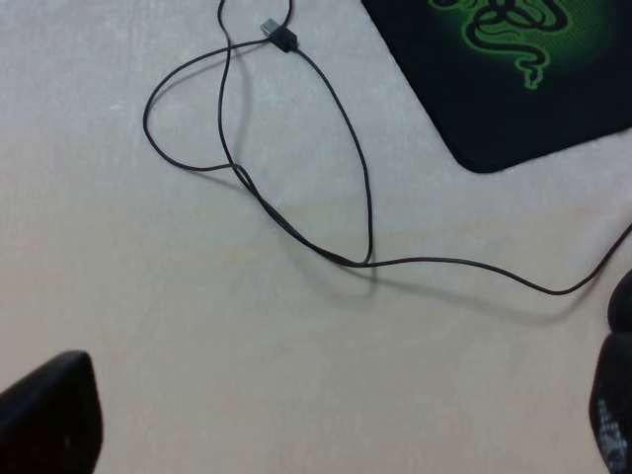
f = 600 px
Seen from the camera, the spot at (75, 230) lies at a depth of 385 mm.
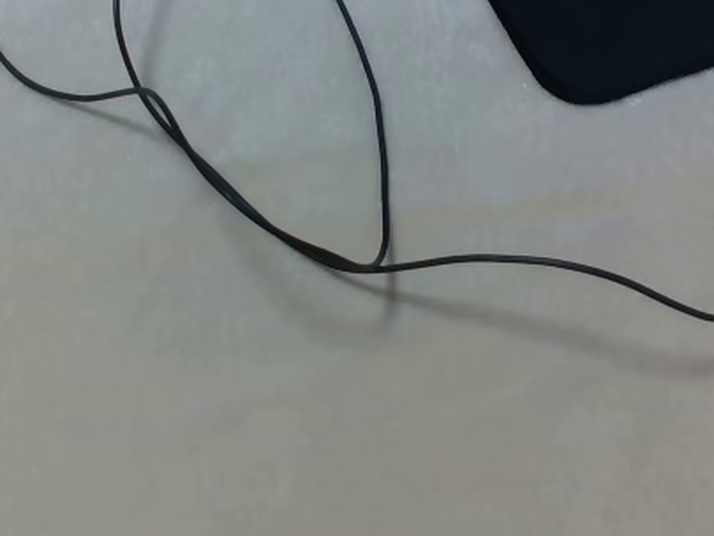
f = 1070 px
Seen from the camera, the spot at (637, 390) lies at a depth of 360 mm.
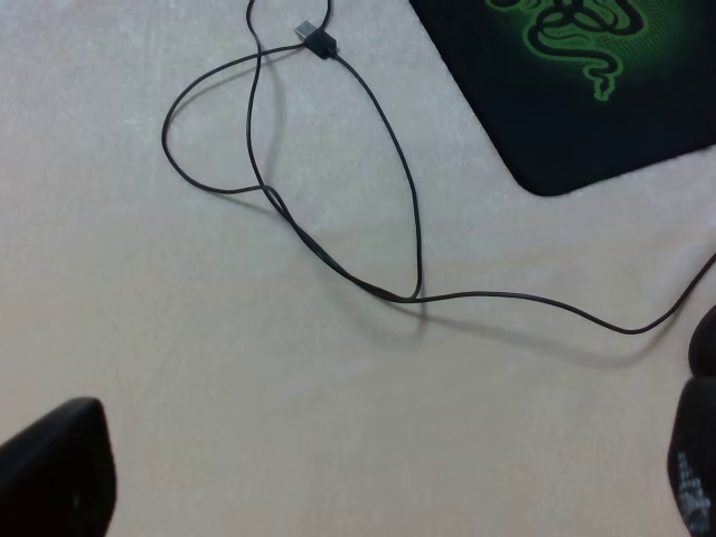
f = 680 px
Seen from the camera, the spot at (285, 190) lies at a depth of 410 mm.
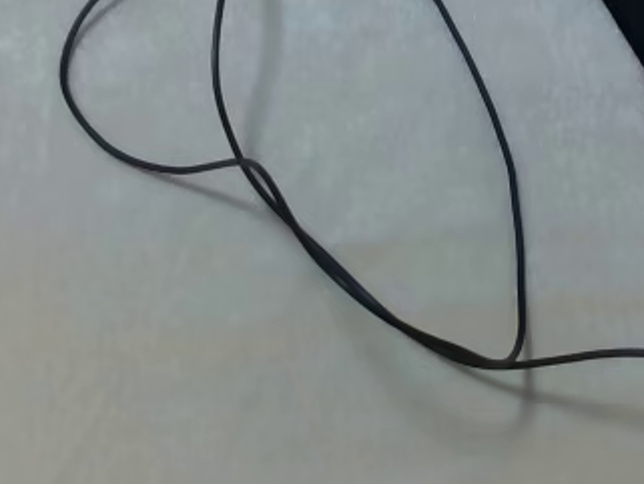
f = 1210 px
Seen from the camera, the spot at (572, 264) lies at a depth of 387 mm.
